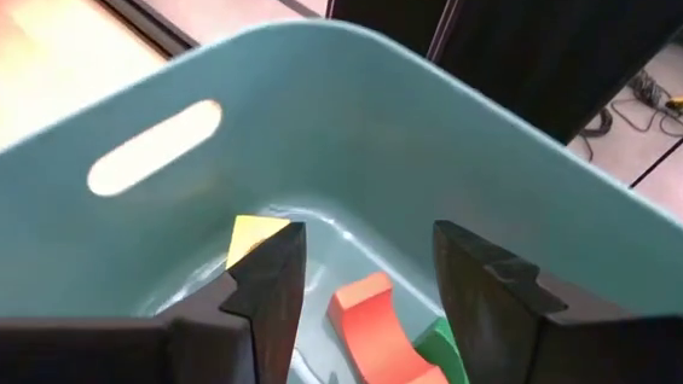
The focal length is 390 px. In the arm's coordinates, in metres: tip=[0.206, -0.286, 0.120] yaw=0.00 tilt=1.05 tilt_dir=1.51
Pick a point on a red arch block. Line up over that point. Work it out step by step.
Red arch block: pixel (391, 365)
Where the gripper would land: (325, 355)
Gap right in the picture: about 0.030 m
Gap up in the picture: about -0.008 m
Picture right, in the arm's axes = (cos(yaw), sin(yaw)) = (cos(0.00), sin(0.00)) = (1.000, 0.000)
Picture up, in the arm's axes = (-sin(yaw), cos(yaw)) = (0.000, 1.000)
Move = gap right * picture right + gap up * picture up = 0.030 * (1.000, 0.000) + (-0.008) * (0.000, 1.000) = (0.030, -0.008) m
Target = tip + move = (0.206, -0.286) + (0.030, -0.008) = (0.236, -0.294) m
Length of the move = sqrt(0.030^2 + (-0.008)^2) = 0.031 m
Lined up before moving (within 0.02 m)? 0.031 >= 0.02, so no
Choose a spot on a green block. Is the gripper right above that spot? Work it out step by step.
Green block: pixel (433, 344)
Where the gripper would land: (325, 355)
Gap right in the picture: about 0.051 m
Gap up in the picture: about 0.002 m
Picture right, in the arm's axes = (cos(yaw), sin(yaw)) = (cos(0.00), sin(0.00)) = (1.000, 0.000)
Picture up, in the arm's axes = (-sin(yaw), cos(yaw)) = (0.000, 1.000)
Move = gap right * picture right + gap up * picture up = 0.051 * (1.000, 0.000) + 0.002 * (0.000, 1.000) = (0.051, 0.002) m
Target = tip + move = (0.206, -0.286) + (0.051, 0.002) = (0.257, -0.284) m
Length of the move = sqrt(0.051^2 + 0.002^2) = 0.051 m
Lined up (within 0.02 m)? 0.051 >= 0.02, so no
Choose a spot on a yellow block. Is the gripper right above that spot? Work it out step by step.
Yellow block: pixel (256, 228)
Where the gripper would land: (325, 355)
Gap right in the picture: about -0.040 m
Gap up in the picture: about 0.055 m
Picture right, in the arm's axes = (cos(yaw), sin(yaw)) = (cos(0.00), sin(0.00)) = (1.000, 0.000)
Picture up, in the arm's axes = (-sin(yaw), cos(yaw)) = (0.000, 1.000)
Move = gap right * picture right + gap up * picture up = -0.040 * (1.000, 0.000) + 0.055 * (0.000, 1.000) = (-0.040, 0.055) m
Target = tip + move = (0.206, -0.286) + (-0.040, 0.055) = (0.166, -0.231) m
Length of the move = sqrt((-0.040)^2 + 0.055^2) = 0.068 m
Lined up (within 0.02 m)? 0.068 >= 0.02, so no
